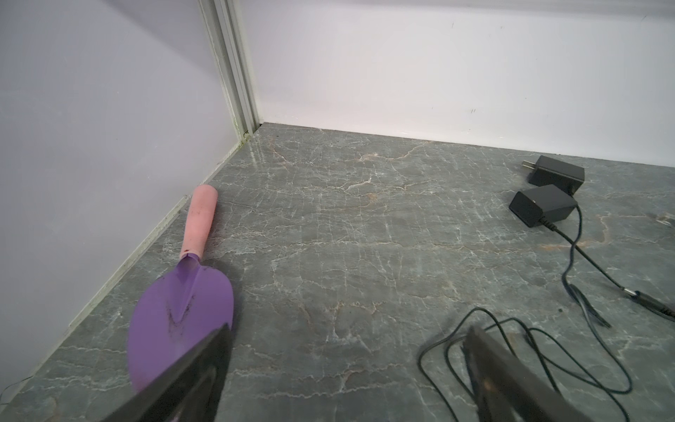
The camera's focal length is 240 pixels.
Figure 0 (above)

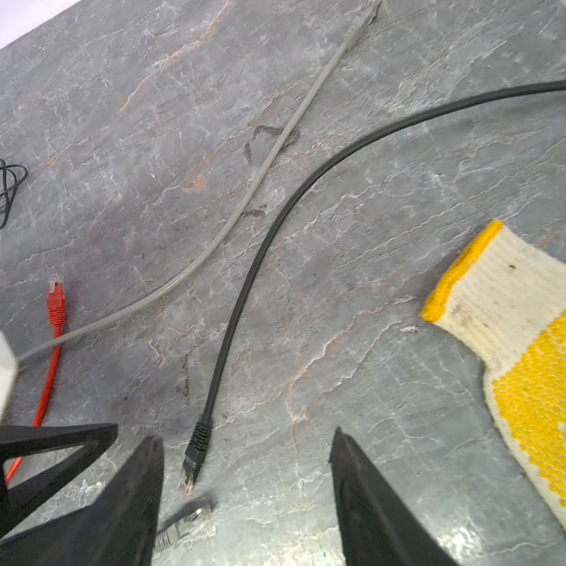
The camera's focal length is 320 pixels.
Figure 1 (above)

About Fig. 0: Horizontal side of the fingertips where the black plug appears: right
